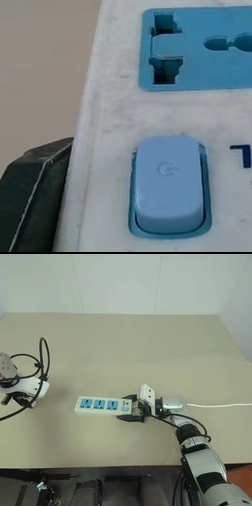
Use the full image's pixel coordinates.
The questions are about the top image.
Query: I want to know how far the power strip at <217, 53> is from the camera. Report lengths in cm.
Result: 10.1
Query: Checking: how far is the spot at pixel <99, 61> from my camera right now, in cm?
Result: 10.4
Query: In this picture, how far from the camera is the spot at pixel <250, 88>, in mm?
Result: 90
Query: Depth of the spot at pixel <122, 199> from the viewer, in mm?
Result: 74
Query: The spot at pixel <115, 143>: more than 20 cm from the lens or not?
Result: no
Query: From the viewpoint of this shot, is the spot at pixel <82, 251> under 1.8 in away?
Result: no
